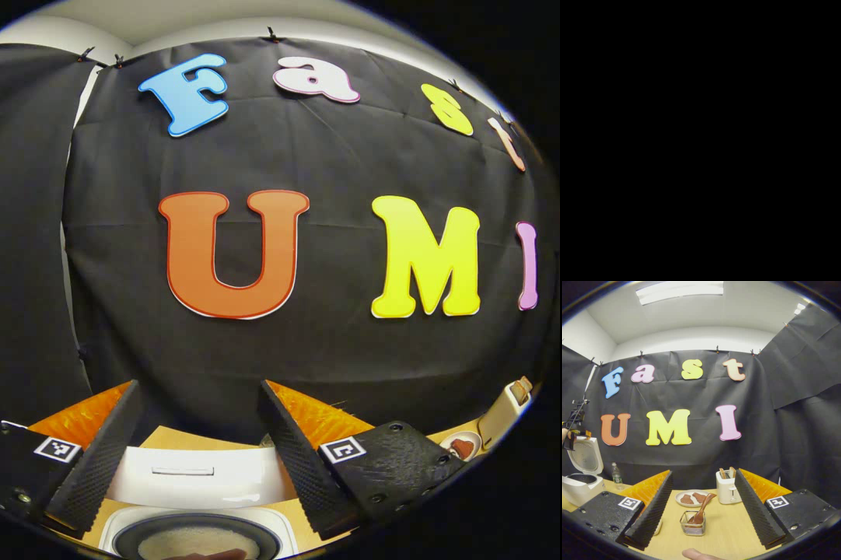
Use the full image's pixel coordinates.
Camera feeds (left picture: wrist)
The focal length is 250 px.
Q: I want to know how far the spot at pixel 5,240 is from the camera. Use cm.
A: Depth: 26 cm.
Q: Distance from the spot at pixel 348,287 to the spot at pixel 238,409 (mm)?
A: The distance is about 382 mm.
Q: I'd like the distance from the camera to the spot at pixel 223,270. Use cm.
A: The camera is 48 cm from the spot at pixel 223,270.
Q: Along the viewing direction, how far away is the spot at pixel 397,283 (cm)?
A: It's roughly 48 cm from the lens.
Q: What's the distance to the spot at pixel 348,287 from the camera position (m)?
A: Looks like 0.49 m.
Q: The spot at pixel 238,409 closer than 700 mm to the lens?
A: yes
